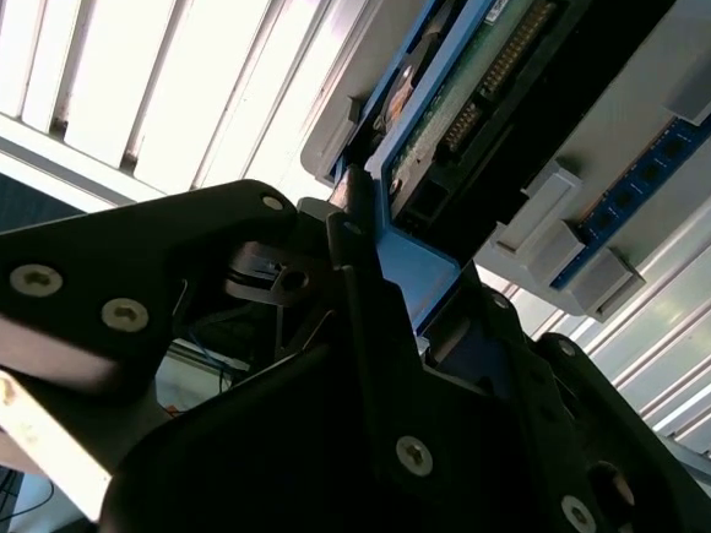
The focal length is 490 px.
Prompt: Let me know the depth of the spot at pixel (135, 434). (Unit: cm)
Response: About 6.6 cm

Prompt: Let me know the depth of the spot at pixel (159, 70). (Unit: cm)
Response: About 24.6 cm

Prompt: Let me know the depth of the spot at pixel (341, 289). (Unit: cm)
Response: About 9.2 cm

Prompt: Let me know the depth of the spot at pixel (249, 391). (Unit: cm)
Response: About 7.1 cm

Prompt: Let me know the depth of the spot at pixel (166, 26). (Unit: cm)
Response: About 23.4 cm

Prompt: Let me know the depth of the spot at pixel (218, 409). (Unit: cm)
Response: About 6.6 cm

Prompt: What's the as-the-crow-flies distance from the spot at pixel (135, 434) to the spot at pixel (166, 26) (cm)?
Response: About 22.8 cm

